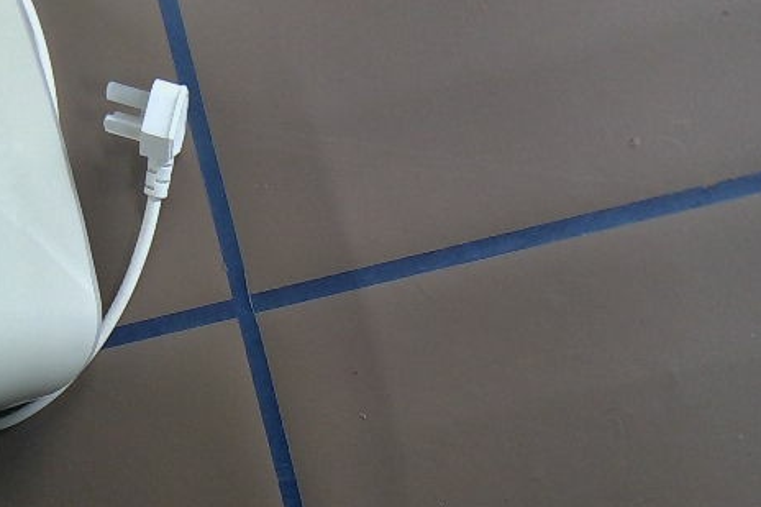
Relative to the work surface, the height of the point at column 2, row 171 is 85 mm.
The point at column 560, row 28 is 0 mm above the work surface.
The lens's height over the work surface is 390 mm.
